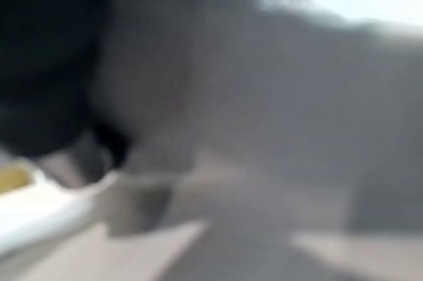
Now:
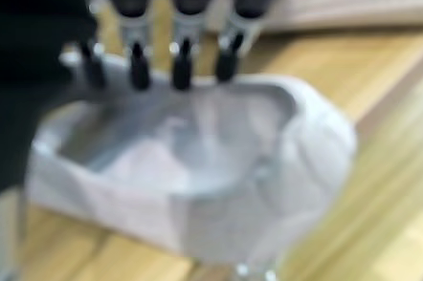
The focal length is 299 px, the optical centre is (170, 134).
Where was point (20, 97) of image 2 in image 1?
on the gripper
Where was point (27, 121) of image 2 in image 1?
on the gripper
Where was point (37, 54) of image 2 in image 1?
on the gripper
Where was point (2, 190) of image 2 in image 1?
on the gripper
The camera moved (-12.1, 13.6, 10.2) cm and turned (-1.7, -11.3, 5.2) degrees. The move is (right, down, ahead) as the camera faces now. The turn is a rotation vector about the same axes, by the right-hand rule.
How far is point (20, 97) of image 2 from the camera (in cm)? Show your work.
Same point in image 1: it moves with the camera, so can't triangulate
Estimated depth ≈ 5.8 cm
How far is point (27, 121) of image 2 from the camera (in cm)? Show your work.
Same point in image 1: it moves with the camera, so can't triangulate
Estimated depth ≈ 6.2 cm
